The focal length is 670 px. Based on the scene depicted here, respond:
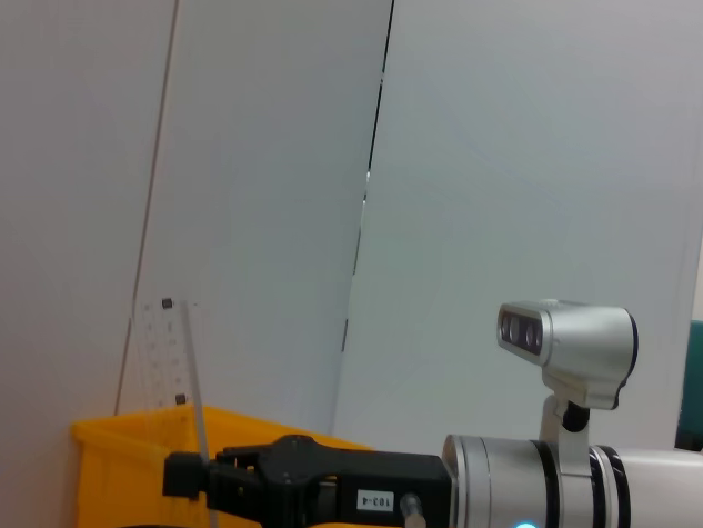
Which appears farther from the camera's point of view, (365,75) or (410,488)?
(365,75)

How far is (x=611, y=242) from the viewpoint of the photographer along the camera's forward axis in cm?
77.3

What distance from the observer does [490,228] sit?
82.9cm

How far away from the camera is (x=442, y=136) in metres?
0.864

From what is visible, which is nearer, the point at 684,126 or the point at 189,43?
the point at 189,43

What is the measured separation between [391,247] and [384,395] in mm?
190

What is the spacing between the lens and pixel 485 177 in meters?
0.837

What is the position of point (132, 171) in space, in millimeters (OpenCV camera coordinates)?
(-167, -70, 517)

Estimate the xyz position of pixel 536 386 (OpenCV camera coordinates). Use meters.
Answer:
(0.215, 0.142, 0.790)

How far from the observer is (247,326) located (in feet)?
2.240

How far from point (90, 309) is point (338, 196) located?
39.6 centimetres

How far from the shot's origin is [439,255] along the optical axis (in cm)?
85.1

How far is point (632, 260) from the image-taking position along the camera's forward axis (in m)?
0.763

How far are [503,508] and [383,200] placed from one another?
597 millimetres

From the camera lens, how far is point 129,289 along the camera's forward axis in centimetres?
52.8

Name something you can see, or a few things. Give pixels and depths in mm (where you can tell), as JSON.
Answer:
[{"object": "clear ruler", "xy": [174, 375]}, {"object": "yellow bin", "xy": [119, 465], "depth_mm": 473}]

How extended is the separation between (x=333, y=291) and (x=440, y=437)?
0.727 ft
